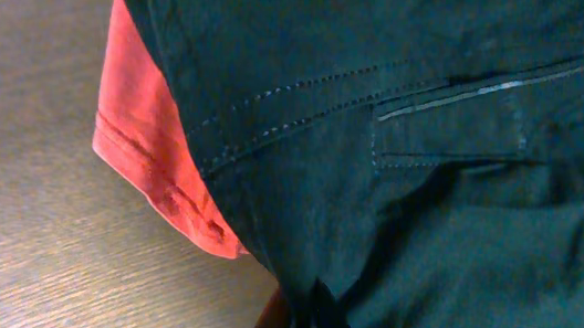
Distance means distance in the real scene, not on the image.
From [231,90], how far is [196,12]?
4.2 centimetres

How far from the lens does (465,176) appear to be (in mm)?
204

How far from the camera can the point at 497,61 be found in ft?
0.700

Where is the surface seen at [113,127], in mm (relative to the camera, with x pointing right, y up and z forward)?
(-86, 18, 175)

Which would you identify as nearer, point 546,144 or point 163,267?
point 163,267

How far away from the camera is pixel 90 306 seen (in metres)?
0.172

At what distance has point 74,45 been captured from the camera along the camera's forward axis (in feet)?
0.578

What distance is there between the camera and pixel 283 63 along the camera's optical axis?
0.625ft

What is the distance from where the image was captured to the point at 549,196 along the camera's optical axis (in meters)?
0.211

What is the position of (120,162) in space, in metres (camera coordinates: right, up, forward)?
(-0.083, 0.000, 0.176)

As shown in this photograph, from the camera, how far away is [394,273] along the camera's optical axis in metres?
0.190

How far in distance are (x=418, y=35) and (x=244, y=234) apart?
0.148 m

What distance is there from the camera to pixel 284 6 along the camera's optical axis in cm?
19.0

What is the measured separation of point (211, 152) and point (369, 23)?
112 millimetres

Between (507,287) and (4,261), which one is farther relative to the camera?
(507,287)

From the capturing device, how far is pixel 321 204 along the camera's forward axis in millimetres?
187

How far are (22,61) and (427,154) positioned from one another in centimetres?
21.0

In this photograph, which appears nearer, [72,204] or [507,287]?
[72,204]

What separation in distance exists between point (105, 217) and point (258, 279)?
0.082 meters

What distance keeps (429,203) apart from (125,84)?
172 millimetres

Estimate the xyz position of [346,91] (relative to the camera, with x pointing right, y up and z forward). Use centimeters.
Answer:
(3.0, 4.0, 19.5)
